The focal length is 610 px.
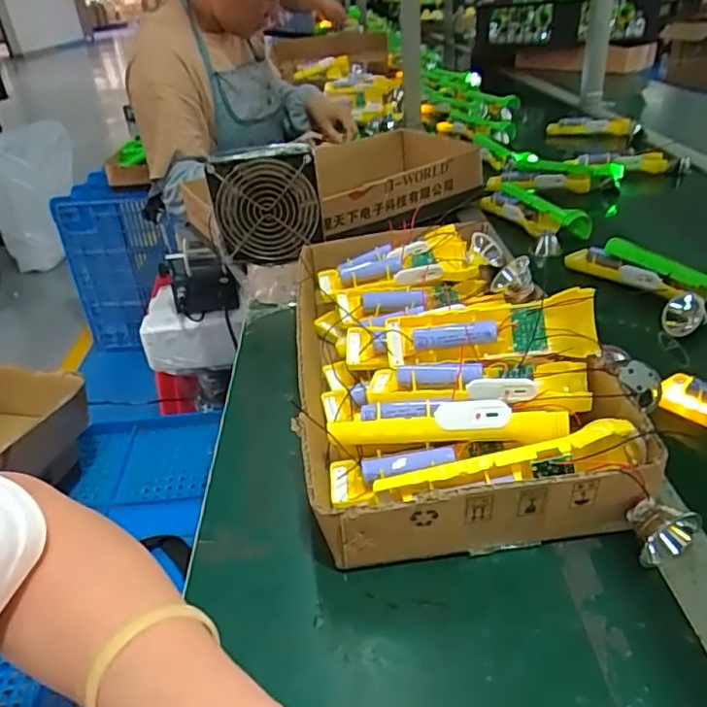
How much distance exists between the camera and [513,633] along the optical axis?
35.0 cm

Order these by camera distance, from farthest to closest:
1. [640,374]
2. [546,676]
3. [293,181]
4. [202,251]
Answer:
[202,251], [293,181], [640,374], [546,676]

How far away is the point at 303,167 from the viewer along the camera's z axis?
655mm

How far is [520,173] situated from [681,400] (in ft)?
2.015

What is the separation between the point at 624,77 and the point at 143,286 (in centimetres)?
163.9

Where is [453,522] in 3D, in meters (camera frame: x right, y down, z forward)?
(0.061, 0.103, 0.371)

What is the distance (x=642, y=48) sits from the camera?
192.0 cm

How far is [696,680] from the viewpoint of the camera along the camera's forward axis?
1.041ft

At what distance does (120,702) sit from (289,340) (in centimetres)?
43.9

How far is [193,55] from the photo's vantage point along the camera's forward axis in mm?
1104

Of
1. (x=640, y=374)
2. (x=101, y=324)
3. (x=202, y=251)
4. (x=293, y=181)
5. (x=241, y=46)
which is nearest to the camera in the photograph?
(x=640, y=374)

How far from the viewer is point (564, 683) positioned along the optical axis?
323 millimetres

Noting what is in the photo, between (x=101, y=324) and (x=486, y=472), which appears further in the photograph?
(x=101, y=324)

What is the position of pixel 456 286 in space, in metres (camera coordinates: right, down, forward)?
(0.107, -0.069, 0.632)

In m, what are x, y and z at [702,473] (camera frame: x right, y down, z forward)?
(0.289, 0.099, 0.503)

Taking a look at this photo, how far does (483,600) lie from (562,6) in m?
2.072

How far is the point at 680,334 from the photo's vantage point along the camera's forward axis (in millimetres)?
608

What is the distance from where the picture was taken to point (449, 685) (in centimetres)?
32.8

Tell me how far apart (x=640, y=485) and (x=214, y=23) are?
1.120 m

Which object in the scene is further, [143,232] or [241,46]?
[143,232]

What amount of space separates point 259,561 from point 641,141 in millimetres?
1183

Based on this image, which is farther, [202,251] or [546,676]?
[202,251]

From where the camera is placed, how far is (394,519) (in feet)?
1.188
